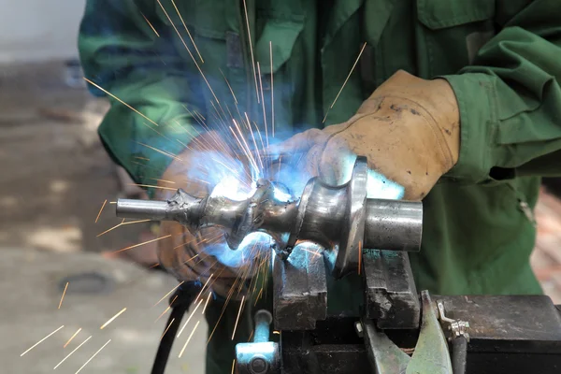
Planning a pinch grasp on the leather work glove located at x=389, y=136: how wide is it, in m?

Maybe 0.114 metres.

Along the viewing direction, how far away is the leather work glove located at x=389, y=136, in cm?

That's 92.6 centimetres.

